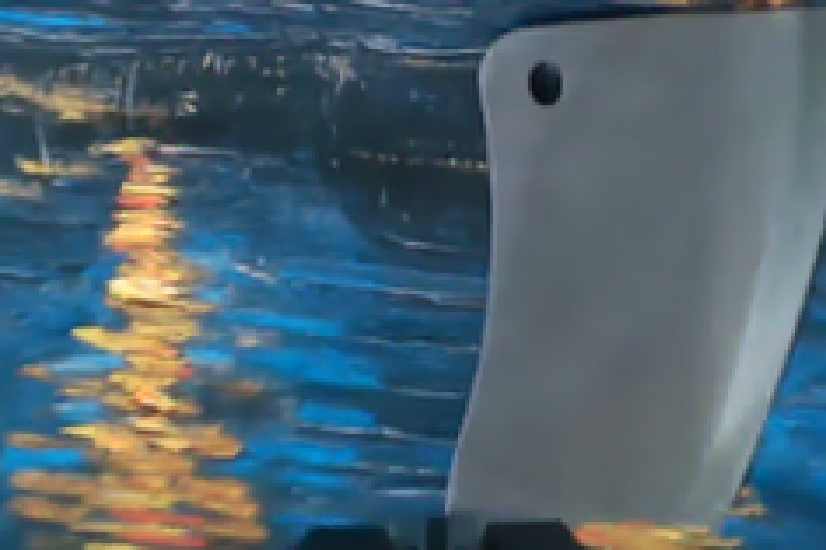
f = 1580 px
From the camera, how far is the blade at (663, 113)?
37.2 centimeters.
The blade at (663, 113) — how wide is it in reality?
8.1 centimeters.
